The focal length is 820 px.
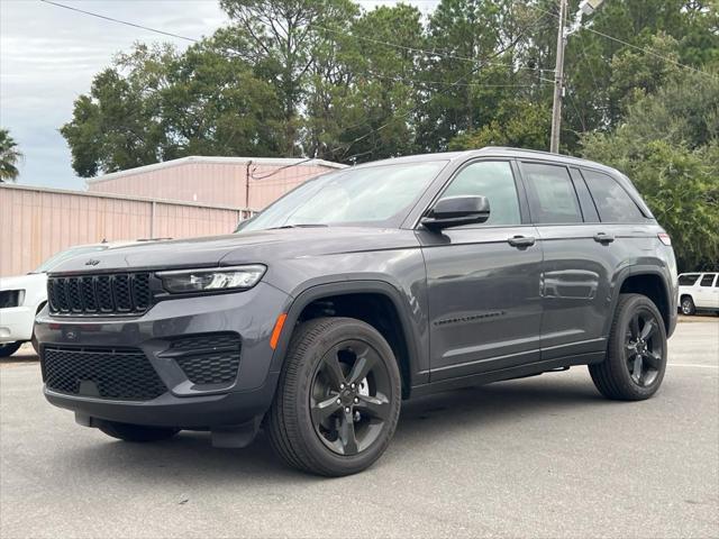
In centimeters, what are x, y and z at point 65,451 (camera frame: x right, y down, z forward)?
(-181, 113, 509)

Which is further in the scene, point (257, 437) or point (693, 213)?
point (693, 213)

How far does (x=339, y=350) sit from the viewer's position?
14.4 feet

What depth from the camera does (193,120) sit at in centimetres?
5206

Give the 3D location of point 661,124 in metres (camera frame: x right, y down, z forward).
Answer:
(12.57, -6.06, 34.34)

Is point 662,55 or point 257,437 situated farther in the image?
point 662,55

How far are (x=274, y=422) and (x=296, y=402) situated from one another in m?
0.16

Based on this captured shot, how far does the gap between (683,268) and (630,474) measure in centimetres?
2849

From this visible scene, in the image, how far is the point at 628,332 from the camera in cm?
645

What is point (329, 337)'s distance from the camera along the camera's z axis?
422 cm

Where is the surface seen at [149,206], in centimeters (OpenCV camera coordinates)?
(-531, -161, 2088)

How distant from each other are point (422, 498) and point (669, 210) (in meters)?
25.4

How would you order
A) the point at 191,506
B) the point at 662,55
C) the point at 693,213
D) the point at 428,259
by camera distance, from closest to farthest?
1. the point at 191,506
2. the point at 428,259
3. the point at 693,213
4. the point at 662,55

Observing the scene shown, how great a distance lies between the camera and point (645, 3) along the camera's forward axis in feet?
178

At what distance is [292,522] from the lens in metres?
3.58

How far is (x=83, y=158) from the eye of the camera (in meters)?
53.7

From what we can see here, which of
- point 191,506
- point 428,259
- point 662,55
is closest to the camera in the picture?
point 191,506

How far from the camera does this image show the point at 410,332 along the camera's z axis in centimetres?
463

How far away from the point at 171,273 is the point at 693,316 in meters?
28.1

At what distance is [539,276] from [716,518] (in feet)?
7.02

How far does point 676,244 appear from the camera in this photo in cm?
2784

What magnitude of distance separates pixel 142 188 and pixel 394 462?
33719mm
